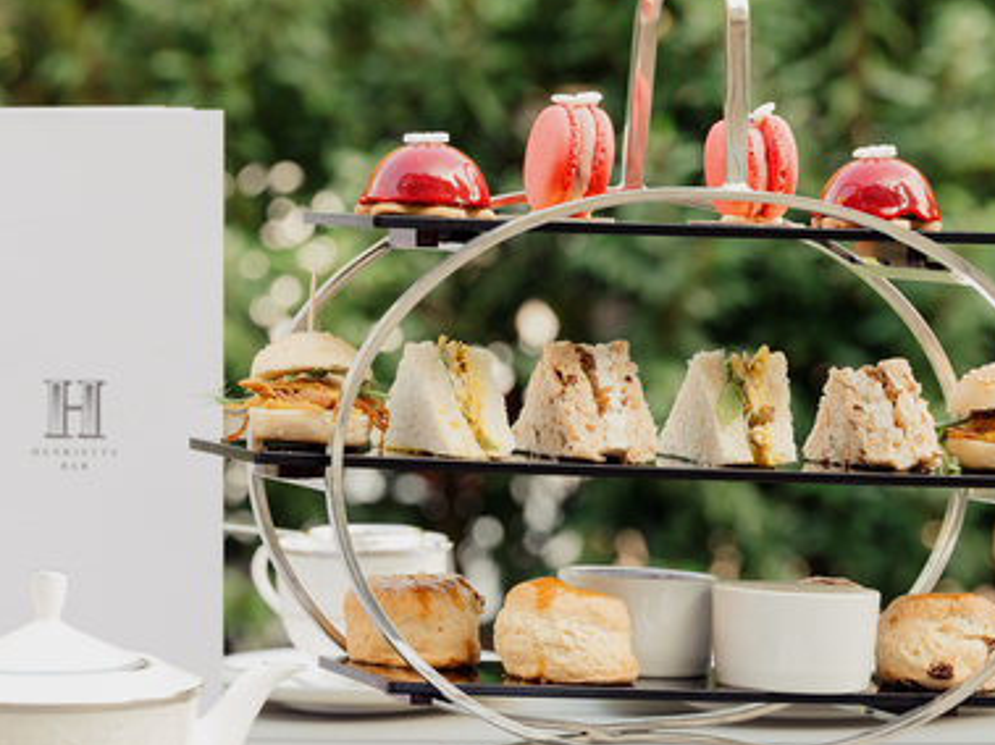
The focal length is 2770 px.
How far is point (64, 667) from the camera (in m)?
1.213
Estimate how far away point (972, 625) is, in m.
1.395
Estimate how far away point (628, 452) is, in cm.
138.7
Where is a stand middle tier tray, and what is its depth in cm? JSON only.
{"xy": [657, 470], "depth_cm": 134.4}
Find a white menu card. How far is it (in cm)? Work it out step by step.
Pixel: (74, 376)
Edge pixels: (43, 664), (69, 108)
Span in pixels = sqrt((69 - 43)^2 + (664 - 108)^2) = 557 px
Actual span: about 31.0 cm
Depth = focal length * actual span / span in pixels = 2770 * 31.0 / 557 = 154.2 cm
